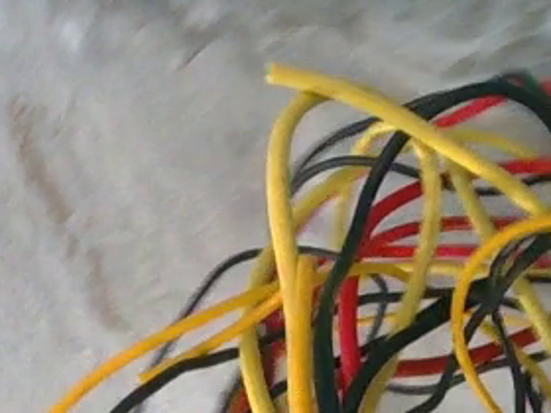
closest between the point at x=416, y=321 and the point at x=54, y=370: point at x=416, y=321
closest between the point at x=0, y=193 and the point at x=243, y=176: point at x=243, y=176
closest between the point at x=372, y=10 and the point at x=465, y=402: point at x=465, y=402
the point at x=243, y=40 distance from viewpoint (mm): 247
